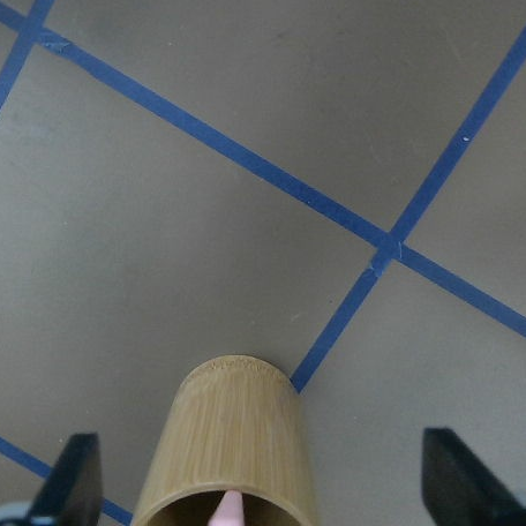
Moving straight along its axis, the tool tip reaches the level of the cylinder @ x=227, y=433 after 7.4 cm.
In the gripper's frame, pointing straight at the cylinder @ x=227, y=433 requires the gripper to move down.
